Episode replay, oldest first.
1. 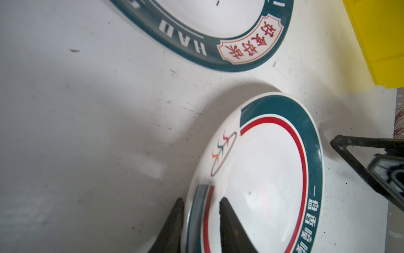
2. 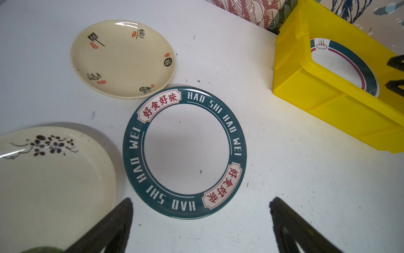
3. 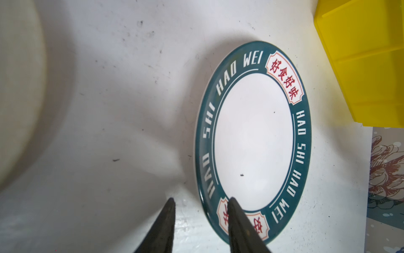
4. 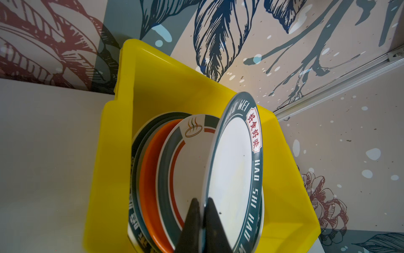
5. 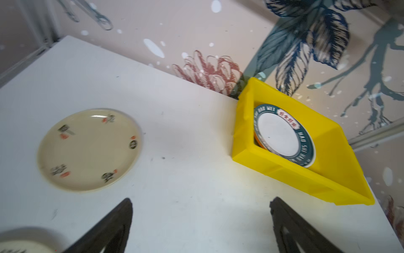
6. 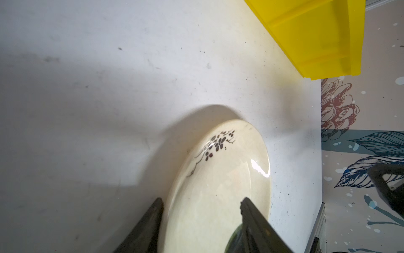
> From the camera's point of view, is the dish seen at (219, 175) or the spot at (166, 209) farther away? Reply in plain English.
The dish seen at (219, 175) is farther.
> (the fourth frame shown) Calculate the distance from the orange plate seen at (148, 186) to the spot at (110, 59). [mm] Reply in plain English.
I'd say 159 mm.
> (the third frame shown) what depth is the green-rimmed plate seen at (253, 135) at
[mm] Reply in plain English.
The depth is 150 mm.
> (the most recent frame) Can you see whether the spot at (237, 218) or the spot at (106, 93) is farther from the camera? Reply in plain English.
The spot at (237, 218) is the farther one.
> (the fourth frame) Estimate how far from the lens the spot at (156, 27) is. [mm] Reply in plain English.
Looks like 173 mm.
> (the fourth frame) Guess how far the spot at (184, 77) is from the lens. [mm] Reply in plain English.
192 mm.
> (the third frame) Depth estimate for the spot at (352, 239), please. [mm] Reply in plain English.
About 395 mm.
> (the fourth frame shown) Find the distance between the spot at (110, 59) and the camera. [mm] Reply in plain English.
About 186 mm.
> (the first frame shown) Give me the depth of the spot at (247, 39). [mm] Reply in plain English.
That's 115 mm.
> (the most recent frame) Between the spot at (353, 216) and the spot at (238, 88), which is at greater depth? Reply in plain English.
The spot at (353, 216), it's more distant.
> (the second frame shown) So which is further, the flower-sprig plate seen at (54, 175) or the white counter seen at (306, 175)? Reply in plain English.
It's the white counter.
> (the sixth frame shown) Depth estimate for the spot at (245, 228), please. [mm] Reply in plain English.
Approximately 87 mm.
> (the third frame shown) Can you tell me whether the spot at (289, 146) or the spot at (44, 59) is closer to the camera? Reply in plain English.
The spot at (44, 59) is nearer.
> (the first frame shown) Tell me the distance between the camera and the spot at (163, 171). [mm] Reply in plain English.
91 mm, roughly.
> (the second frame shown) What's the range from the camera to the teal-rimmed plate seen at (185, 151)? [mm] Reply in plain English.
Looks like 218 mm.
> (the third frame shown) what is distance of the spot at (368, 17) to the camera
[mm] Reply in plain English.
The depth is 198 mm.
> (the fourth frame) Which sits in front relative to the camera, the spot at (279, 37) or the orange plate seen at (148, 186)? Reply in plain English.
The orange plate seen at (148, 186), I think.
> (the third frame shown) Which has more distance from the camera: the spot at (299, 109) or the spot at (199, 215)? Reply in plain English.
The spot at (299, 109), by depth.
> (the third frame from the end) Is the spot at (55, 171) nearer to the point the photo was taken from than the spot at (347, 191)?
yes
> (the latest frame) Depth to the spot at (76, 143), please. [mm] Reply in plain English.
It's 67 mm away.
